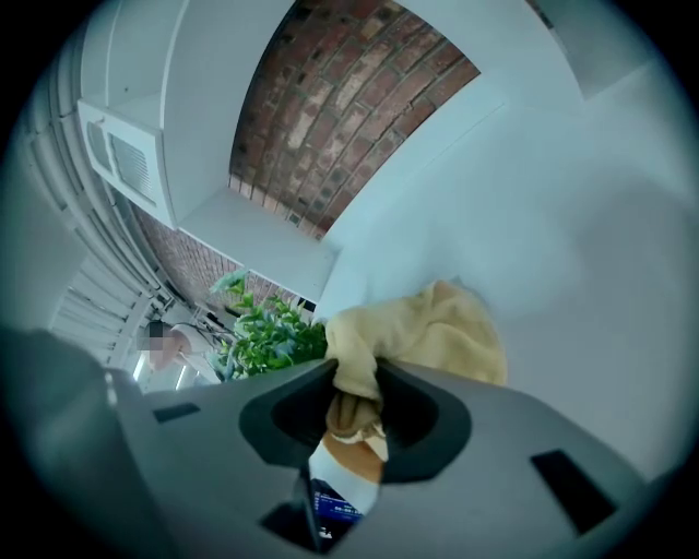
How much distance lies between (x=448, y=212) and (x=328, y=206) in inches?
18.56

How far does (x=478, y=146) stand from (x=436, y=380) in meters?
0.365

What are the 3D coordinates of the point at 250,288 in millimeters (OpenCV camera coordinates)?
(-901, 93, 1298)

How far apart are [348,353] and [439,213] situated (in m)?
0.244

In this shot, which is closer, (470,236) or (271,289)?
(470,236)

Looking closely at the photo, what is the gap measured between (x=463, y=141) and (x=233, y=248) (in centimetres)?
65.1

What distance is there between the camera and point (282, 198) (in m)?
0.581

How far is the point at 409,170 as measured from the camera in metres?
0.369

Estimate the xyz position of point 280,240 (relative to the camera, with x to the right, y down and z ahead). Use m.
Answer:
(-0.255, -0.129, 0.533)

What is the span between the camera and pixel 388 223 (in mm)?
380

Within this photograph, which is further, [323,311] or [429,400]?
[323,311]

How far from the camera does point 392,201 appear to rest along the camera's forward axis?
1.393 ft

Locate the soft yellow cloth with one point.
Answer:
[437, 333]

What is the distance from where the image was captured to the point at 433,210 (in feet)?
0.828

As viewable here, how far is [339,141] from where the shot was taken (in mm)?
400

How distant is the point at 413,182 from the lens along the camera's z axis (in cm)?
36.6

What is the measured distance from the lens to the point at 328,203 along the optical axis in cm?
57.6
